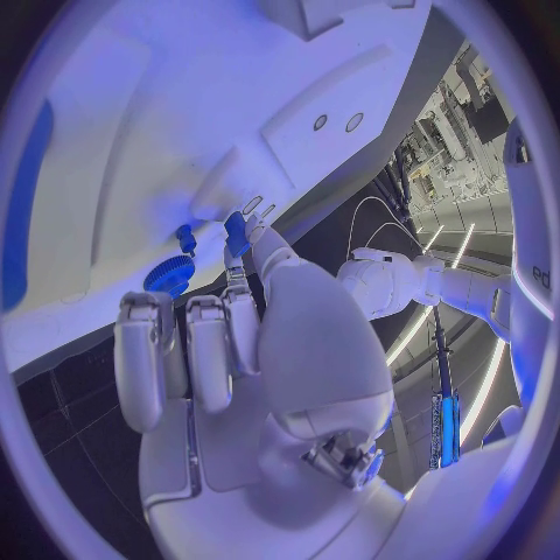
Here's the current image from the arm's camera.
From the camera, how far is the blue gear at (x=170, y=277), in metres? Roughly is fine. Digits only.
0.14
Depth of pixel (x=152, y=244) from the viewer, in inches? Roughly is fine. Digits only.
4
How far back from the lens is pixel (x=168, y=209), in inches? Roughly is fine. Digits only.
3
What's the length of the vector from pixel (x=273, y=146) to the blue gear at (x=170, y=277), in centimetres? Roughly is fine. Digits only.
14
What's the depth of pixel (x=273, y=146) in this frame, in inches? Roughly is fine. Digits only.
4
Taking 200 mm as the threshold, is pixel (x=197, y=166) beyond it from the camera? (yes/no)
No.
